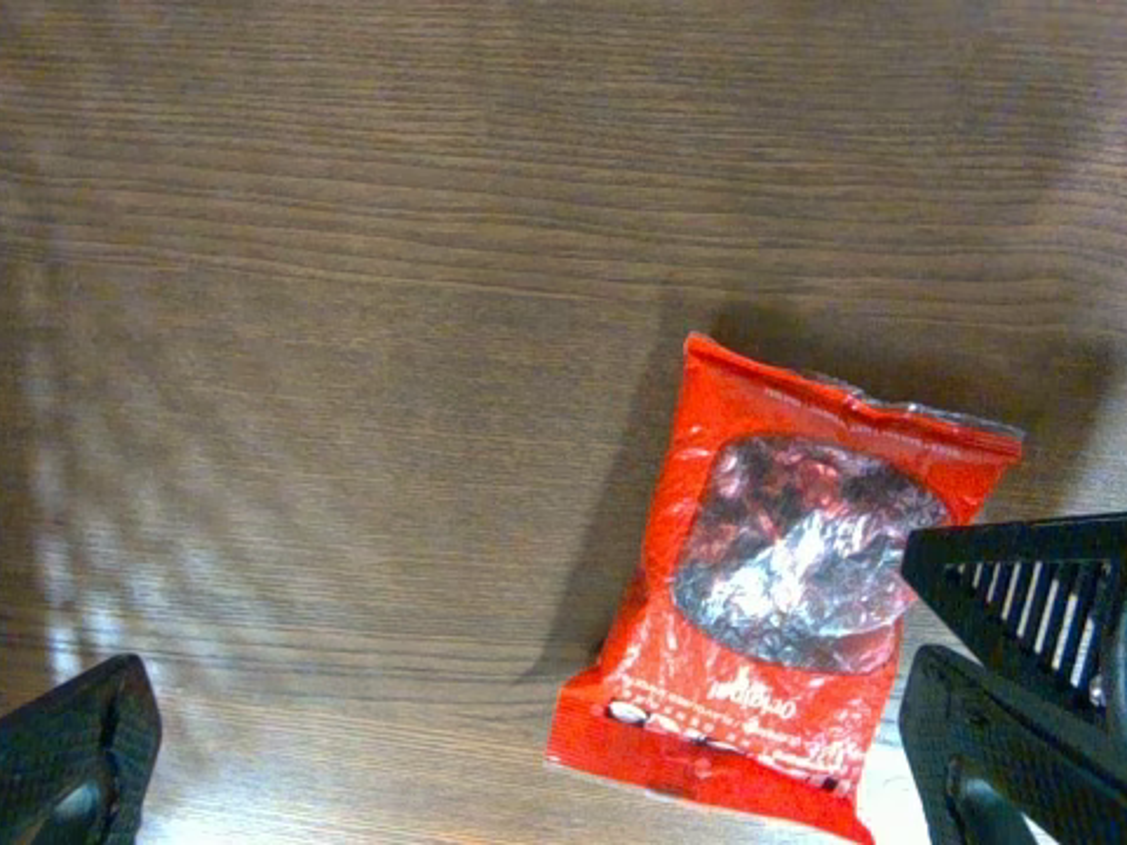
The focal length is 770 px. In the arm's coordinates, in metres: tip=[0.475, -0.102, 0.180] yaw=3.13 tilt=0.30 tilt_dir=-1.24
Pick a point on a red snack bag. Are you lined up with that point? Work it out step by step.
Red snack bag: pixel (724, 707)
Where the gripper would land: (587, 427)
Offset right in the picture ≈ 0.050 m
Offset up in the picture ≈ -0.092 m
Picture right, in the arm's axes = (cos(yaw), sin(yaw)) = (cos(3.13), sin(3.13)) = (-1.000, 0.012)
Picture up, in the arm's axes = (-sin(yaw), cos(yaw)) = (-0.012, -1.000)
Move = offset right × picture right + offset up × picture up = 0.050 × (-1.000, 0.012) + (-0.092) × (-0.012, -1.000) = (-0.049, 0.093) m
Target = tip + move = (0.475, -0.102) + (-0.049, 0.093) = (0.426, -0.009) m
Length of the move = √((-0.049)² + 0.093²) = 0.105 m
Lined up (within 0.02 m)? 0.105 ≥ 0.02, so no
